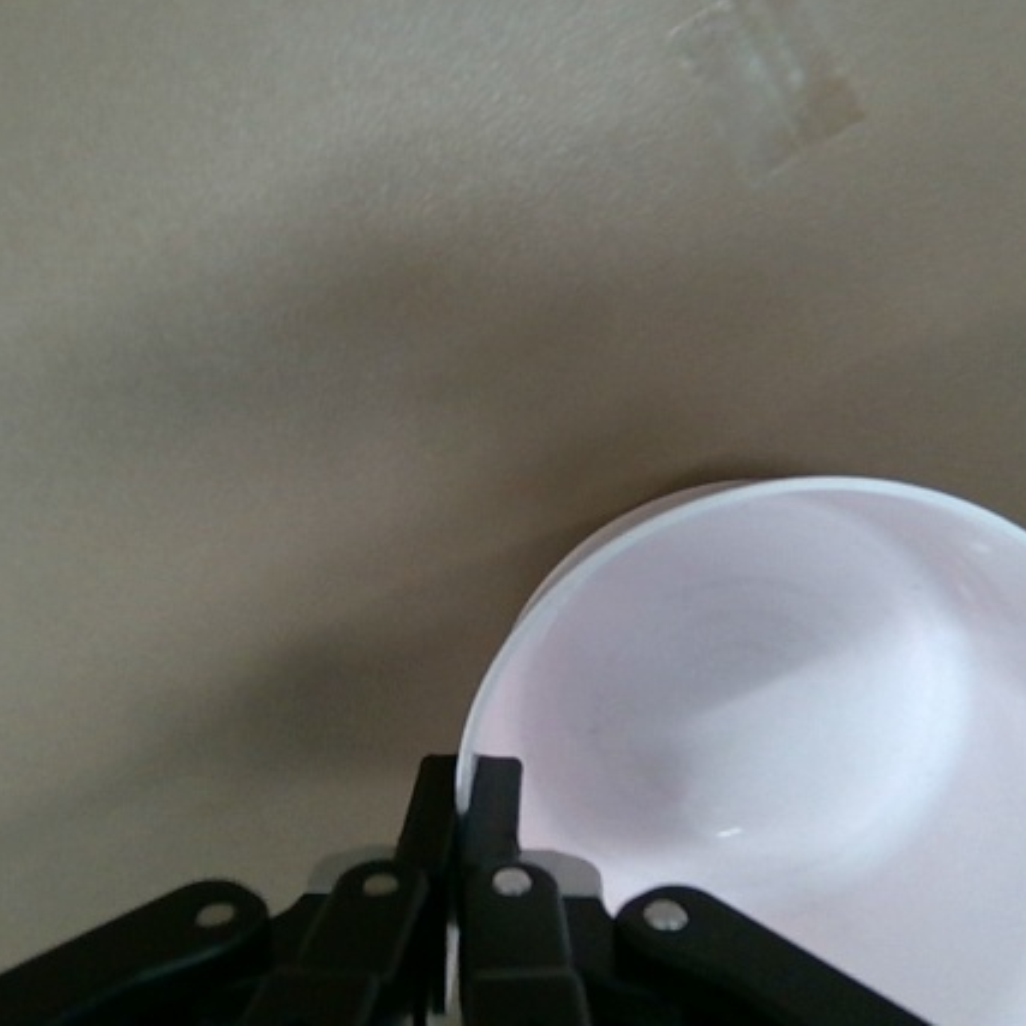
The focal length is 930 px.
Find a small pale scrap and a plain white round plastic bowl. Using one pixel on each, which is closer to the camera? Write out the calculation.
Small pale scrap: at (777, 94), depth ≈ 15.5 cm
Plain white round plastic bowl: at (837, 702), depth ≈ 18.6 cm
Comparison: 15.5 < 18.6
Closer: small pale scrap
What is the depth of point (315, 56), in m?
0.15
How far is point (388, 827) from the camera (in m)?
0.19
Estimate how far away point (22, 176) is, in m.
0.15
